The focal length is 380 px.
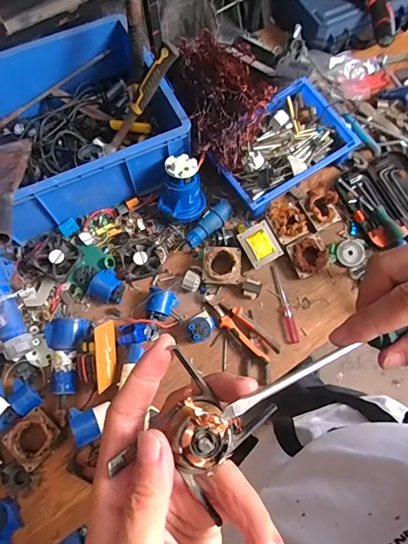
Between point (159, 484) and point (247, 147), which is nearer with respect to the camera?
point (159, 484)

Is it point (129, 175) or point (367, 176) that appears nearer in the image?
point (129, 175)

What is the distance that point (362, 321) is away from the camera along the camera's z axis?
0.202m

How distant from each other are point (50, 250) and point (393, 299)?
778 millimetres

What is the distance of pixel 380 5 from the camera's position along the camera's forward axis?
0.977 meters

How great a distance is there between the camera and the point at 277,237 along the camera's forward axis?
2.824 ft

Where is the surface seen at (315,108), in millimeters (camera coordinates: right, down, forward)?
(270, -394, 909)

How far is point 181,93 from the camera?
0.825m

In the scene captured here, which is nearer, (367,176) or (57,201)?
(57,201)

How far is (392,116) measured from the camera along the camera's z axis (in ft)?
3.332

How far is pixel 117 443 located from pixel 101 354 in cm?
58.2

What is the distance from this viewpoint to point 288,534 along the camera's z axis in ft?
1.142

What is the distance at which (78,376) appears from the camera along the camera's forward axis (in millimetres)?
763

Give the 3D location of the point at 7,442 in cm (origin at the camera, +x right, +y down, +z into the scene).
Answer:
(-35.6, 31.1, 72.8)

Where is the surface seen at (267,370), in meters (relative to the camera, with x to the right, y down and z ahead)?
(0.135, 0.208, 0.813)

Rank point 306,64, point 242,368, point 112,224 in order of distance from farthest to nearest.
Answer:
1. point 306,64
2. point 112,224
3. point 242,368

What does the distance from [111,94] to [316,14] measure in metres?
0.587

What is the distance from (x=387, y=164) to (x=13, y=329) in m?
0.941

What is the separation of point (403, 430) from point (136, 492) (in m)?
0.400

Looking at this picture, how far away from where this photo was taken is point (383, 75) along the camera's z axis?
104.3 cm

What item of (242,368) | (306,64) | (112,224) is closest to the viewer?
(242,368)

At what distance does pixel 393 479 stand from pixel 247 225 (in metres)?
0.645

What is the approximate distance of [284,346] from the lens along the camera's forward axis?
2.713 feet
